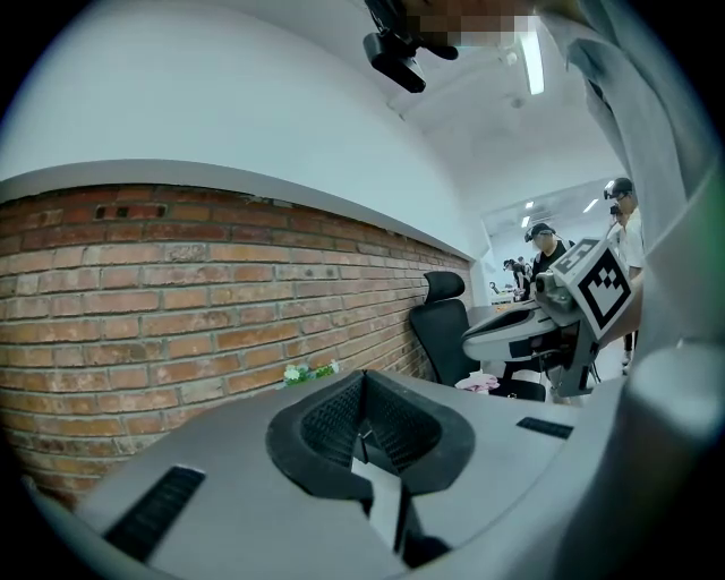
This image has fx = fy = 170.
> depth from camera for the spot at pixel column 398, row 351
Approximately 33.7 in.
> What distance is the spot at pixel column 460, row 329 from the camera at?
Approximately 40.4 in.
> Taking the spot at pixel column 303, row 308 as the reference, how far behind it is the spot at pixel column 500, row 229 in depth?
Approximately 144.7 in.
